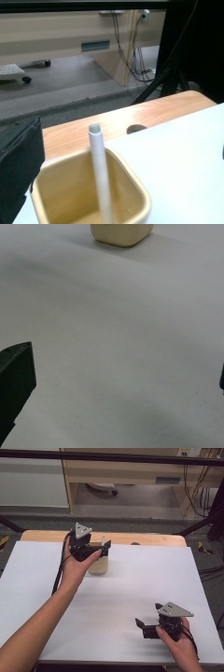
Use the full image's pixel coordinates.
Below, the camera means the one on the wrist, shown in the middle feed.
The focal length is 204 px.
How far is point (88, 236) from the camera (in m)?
0.344
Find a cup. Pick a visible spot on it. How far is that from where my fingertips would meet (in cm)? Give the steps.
Where the fingertips would meet: at (124, 347), depth ~ 11.2 cm
Cup: at (121, 234), depth ~ 28.3 cm
Forward = object depth - fingertip depth = 28.3 - 11.2 = 17.1 cm
Right of the fingertips ~ 0.9 cm
Down from the fingertips ~ -14.8 cm
Total distance = sqrt(forward**2 + right**2 + down**2) = sqrt(17.1**2 + 0.9**2 + (-14.8)**2) = 22.6 cm
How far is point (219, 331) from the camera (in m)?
0.181
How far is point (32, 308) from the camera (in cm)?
22.3
